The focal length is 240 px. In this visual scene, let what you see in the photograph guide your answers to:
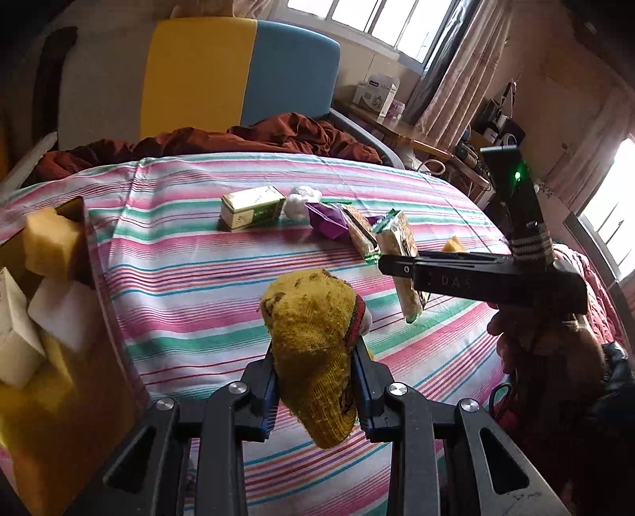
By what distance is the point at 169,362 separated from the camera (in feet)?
0.48

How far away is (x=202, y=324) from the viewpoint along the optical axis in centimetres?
18.0

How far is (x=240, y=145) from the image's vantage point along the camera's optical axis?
390mm

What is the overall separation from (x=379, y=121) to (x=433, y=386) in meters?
1.10

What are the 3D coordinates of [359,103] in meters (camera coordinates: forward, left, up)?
(1.071, -0.239, 0.957)

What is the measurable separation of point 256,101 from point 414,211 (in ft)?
2.32

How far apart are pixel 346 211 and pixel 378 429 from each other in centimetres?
28.6

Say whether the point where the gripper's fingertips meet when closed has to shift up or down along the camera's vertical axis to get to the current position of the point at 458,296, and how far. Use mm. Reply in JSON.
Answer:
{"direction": "up", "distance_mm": 23}

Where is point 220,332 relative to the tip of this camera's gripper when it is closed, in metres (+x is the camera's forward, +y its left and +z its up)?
(0.051, 0.076, -0.009)

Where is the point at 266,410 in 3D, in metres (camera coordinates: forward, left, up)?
(0.071, 0.016, -0.043)

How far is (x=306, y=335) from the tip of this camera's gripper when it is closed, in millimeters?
43

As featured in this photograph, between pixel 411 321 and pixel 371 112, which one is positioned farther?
pixel 371 112

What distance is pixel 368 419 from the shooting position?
6.8 cm

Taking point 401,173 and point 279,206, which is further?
point 401,173

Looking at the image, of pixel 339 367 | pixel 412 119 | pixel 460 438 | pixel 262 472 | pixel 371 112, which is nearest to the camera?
pixel 460 438

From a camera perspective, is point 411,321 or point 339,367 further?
point 411,321

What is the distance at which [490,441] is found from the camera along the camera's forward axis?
4.6 cm

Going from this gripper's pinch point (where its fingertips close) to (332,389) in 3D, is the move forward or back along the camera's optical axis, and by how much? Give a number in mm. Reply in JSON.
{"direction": "back", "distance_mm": 42}

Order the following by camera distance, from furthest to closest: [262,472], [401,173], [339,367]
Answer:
[401,173] > [262,472] > [339,367]

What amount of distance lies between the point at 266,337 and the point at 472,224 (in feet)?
1.95

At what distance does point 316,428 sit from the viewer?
0.283ft

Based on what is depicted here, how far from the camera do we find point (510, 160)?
0.325 ft

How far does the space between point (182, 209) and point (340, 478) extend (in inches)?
12.34

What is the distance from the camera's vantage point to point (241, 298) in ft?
0.69

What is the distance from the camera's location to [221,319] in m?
0.19

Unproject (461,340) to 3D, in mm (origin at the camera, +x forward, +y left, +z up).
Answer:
(258, -182, -79)
